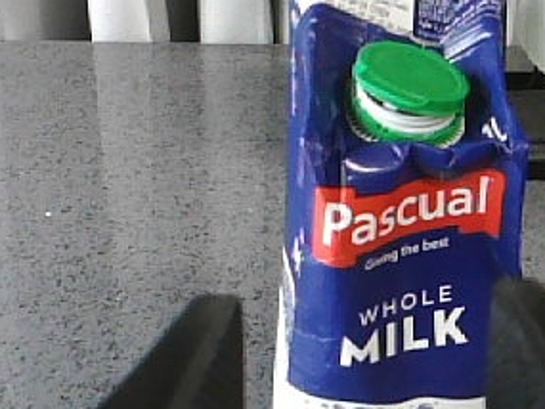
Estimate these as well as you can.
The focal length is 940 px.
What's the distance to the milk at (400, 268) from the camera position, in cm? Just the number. 23.7
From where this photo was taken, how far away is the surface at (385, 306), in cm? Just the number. 24.0
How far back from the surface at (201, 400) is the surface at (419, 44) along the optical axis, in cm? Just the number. 15.8
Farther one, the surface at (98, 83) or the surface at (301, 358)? surface at (98, 83)
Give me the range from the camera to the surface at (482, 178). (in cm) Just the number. 23.0
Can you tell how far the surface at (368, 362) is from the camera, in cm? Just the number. 24.5
